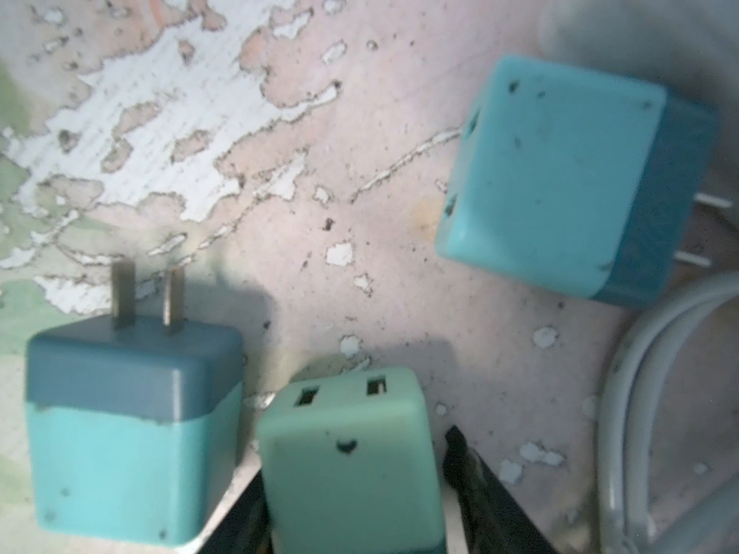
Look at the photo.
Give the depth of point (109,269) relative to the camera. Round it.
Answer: It's about 9 cm away.
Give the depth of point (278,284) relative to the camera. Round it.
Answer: It's about 9 cm away.
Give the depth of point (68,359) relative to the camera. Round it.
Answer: It's about 6 cm away.
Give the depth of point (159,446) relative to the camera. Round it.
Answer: It's about 7 cm away.
